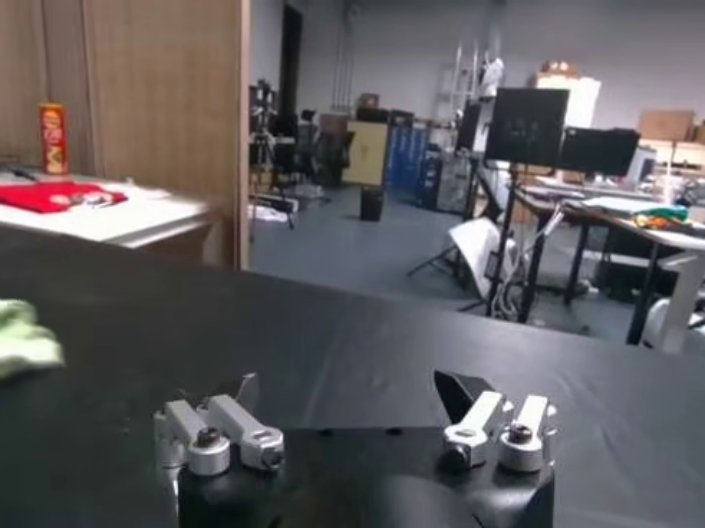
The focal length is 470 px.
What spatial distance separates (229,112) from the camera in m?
1.519

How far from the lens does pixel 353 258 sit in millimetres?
3737

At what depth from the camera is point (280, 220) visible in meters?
4.709

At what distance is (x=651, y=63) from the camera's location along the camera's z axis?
6.190 meters

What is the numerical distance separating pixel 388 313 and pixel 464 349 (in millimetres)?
114

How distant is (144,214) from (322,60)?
21.765ft

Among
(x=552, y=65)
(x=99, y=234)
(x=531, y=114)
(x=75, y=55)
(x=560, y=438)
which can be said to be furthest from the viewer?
(x=552, y=65)

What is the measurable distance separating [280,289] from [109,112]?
122.8 cm

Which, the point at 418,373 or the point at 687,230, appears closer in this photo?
the point at 418,373

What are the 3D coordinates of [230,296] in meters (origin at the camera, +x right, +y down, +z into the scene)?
(-0.160, 0.042, 0.607)

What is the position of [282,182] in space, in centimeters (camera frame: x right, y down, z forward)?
(-92.5, -105.1, 612.9)

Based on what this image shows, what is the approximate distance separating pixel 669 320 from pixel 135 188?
5.443ft

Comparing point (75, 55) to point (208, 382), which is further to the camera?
point (75, 55)

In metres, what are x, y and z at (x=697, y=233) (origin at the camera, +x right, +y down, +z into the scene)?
(1.021, -0.091, 1.454)

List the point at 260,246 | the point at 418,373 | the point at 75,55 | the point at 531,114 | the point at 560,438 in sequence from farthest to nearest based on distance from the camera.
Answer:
the point at 260,246, the point at 531,114, the point at 75,55, the point at 418,373, the point at 560,438

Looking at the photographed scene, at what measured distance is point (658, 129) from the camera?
19.967 ft

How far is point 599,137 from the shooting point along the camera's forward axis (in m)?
3.646

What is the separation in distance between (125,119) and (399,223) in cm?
396.6

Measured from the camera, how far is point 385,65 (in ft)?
22.574

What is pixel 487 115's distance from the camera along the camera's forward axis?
9.432ft

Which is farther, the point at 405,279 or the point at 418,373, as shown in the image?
the point at 405,279

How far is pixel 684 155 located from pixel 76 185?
6.897 m

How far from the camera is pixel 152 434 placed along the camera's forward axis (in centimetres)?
33.9
